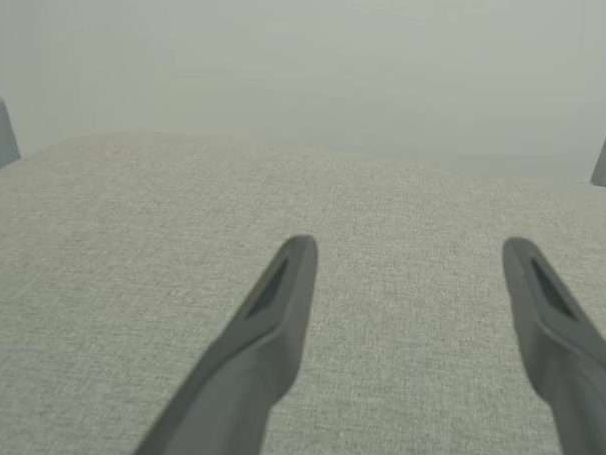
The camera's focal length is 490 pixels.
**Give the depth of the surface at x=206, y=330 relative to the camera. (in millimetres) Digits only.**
262

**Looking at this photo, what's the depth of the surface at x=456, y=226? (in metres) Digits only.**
0.342

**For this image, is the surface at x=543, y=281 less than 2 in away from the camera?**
no

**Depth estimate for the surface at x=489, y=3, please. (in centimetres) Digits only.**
60.9

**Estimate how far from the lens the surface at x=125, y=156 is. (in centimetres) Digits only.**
45.7

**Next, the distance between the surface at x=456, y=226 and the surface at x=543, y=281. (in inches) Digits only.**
10.6

